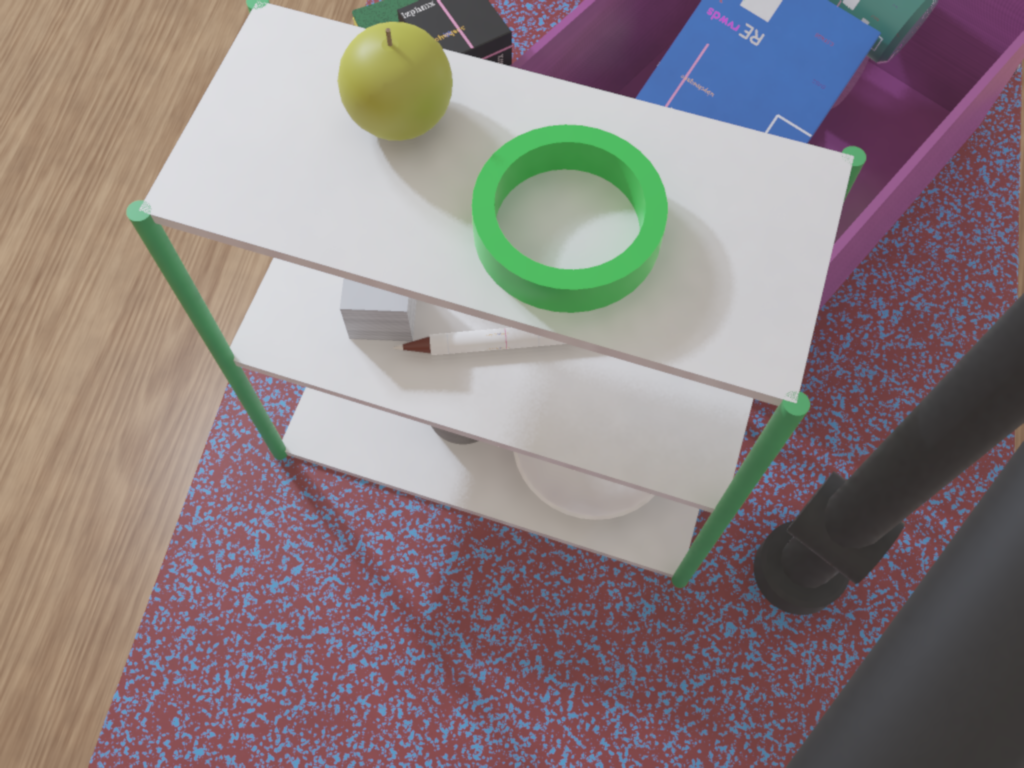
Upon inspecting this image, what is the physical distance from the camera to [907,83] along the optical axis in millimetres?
1035

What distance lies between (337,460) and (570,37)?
0.409 meters

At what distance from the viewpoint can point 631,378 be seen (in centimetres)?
69.8

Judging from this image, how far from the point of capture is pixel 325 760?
2.543 feet

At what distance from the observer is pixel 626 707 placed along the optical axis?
792 mm

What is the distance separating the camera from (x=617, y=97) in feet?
1.874

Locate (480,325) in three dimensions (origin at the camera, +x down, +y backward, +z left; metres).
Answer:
(-0.041, -0.715, 0.022)

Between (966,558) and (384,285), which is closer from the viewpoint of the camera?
(966,558)

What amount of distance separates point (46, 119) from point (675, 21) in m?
1.257

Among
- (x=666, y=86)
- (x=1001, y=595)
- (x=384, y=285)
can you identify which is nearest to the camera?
(x=1001, y=595)

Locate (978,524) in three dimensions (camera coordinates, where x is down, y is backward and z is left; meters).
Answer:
(0.032, -0.237, -0.108)

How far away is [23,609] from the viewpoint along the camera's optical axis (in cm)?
145.3

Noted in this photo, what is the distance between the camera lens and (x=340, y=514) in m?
0.854

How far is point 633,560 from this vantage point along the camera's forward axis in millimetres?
830

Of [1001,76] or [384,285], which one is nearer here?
[384,285]

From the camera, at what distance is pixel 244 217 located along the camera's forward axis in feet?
1.765

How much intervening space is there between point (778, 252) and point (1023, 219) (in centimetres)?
141.5

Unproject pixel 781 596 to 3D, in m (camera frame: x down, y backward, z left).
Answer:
(0.165, -0.795, -0.209)

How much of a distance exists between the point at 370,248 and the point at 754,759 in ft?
1.650

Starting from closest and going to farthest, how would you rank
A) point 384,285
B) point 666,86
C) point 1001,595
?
point 1001,595
point 384,285
point 666,86

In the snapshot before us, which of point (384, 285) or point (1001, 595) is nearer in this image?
point (1001, 595)

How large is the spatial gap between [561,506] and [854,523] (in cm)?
24.7
